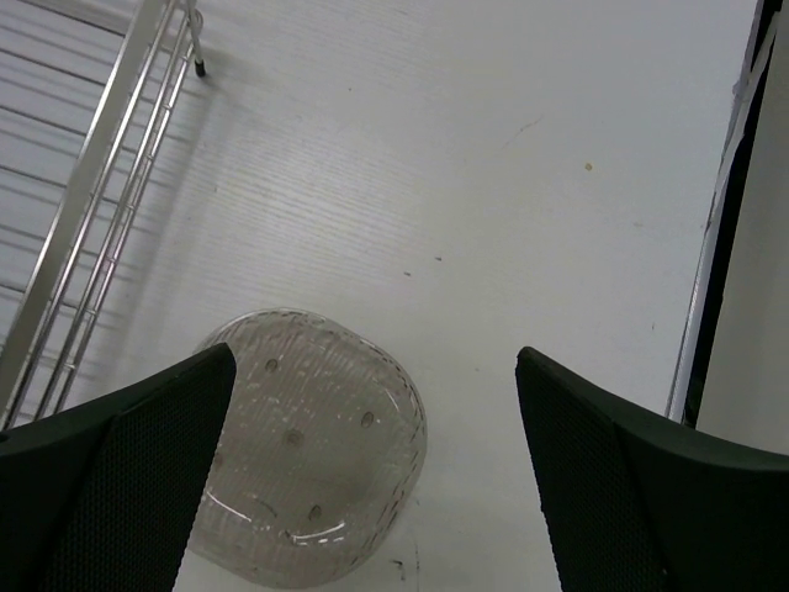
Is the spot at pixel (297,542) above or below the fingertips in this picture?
below
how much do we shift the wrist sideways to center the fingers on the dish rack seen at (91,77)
7.0 inches left
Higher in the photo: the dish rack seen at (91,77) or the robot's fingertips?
the dish rack seen at (91,77)
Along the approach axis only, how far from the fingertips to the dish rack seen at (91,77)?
8.1 inches
